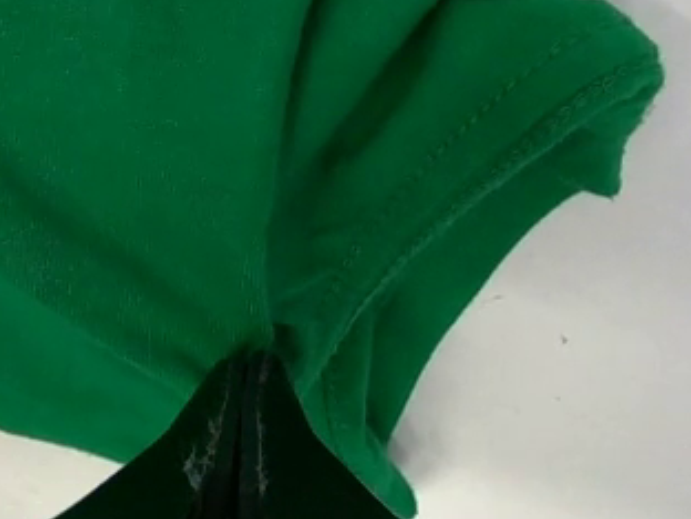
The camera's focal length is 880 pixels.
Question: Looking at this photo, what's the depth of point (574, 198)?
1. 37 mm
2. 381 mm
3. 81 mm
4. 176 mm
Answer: 4. 176 mm

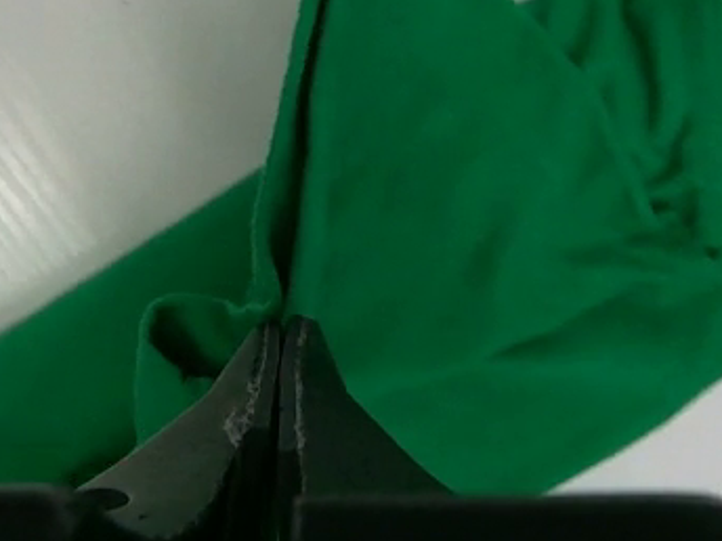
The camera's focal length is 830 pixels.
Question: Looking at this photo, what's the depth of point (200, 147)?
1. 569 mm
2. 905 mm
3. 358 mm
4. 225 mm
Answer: 4. 225 mm

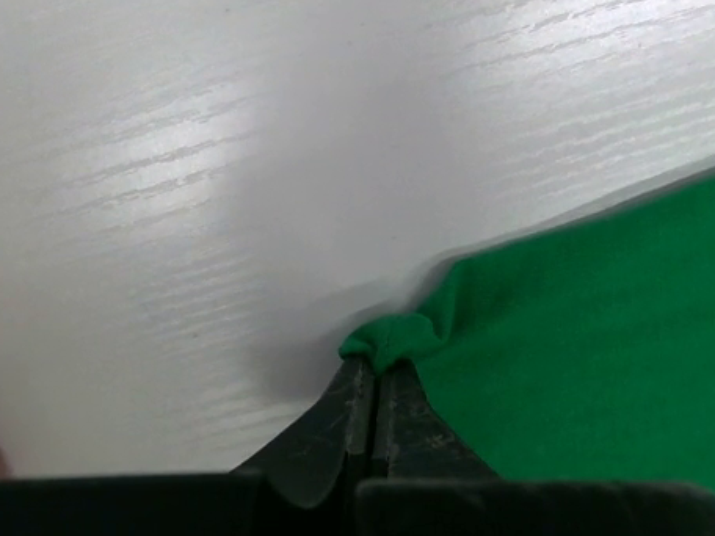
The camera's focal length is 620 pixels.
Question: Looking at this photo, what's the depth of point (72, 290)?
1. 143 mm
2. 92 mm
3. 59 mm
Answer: 1. 143 mm

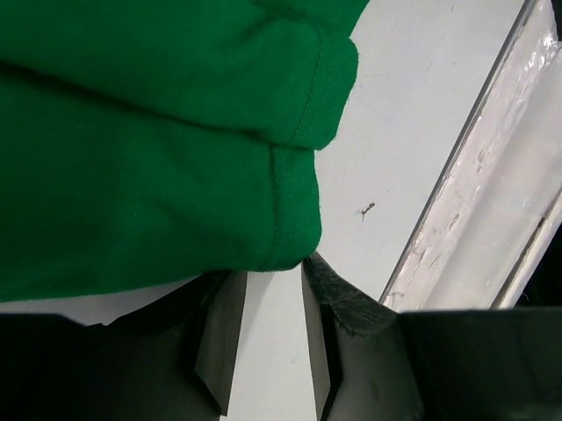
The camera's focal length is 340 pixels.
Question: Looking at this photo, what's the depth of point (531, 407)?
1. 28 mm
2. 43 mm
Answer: 1. 28 mm

